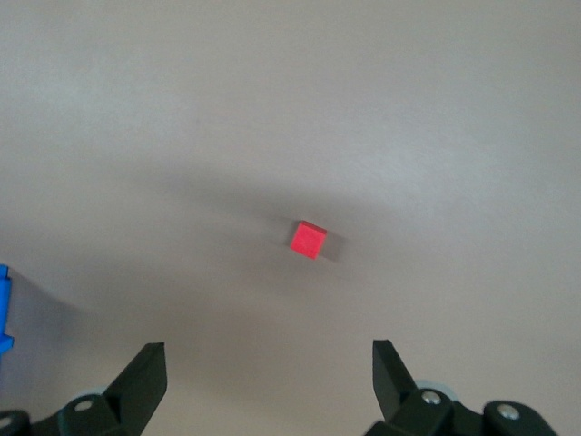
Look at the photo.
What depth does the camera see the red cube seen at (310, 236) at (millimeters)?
443 mm
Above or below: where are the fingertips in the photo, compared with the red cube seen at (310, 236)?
Below
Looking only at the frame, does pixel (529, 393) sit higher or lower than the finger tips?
Lower
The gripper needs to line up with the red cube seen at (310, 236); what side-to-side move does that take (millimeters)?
Right: 35 mm
